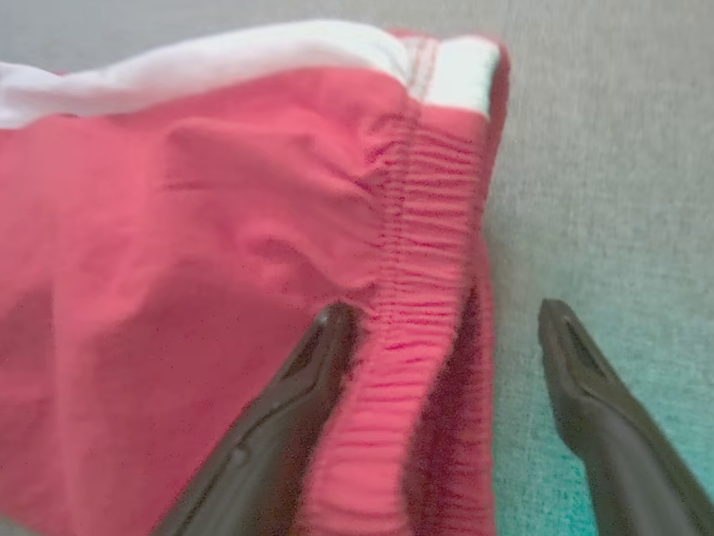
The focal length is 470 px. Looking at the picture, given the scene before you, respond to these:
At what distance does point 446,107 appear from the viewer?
9.5 centimetres

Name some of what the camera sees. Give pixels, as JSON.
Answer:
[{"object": "red fabric", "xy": [162, 233]}]

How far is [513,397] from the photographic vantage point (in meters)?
0.107

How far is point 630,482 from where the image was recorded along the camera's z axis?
0.199ft

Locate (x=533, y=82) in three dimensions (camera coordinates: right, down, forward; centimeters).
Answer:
(6.1, -6.5, 15.6)

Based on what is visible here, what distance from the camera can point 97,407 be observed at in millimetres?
102

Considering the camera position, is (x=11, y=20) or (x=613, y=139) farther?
(x=11, y=20)

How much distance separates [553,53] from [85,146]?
6.26 inches

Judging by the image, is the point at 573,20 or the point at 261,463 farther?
the point at 573,20

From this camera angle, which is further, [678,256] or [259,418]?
[678,256]

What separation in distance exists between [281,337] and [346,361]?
0.019m

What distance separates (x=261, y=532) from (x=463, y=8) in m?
0.202

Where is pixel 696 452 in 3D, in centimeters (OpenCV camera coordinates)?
(7.3, 4.0, 8.9)

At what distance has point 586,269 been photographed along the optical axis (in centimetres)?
11.6

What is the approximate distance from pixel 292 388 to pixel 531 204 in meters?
0.087

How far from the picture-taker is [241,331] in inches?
4.24

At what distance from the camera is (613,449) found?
66mm

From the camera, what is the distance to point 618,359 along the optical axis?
0.337 ft
